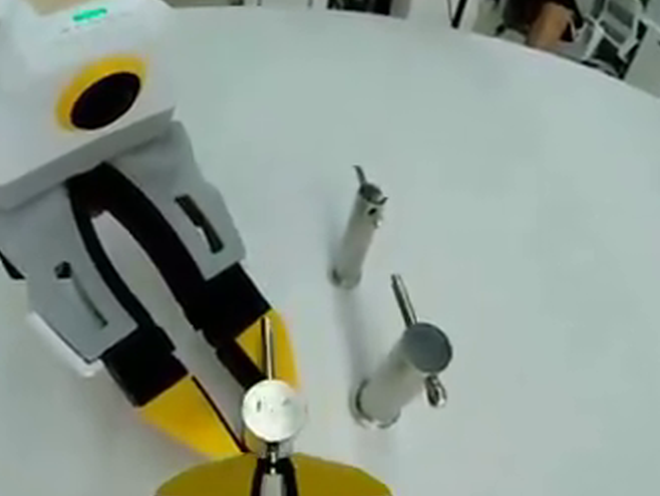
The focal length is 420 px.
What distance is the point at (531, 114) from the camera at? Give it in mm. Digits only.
410
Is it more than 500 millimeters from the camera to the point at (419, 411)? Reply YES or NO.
NO.
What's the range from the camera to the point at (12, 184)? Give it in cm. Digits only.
10
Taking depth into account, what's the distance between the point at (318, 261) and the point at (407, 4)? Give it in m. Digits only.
2.05
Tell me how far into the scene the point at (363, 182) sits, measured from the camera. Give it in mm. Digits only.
187
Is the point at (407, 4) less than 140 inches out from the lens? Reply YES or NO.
YES.
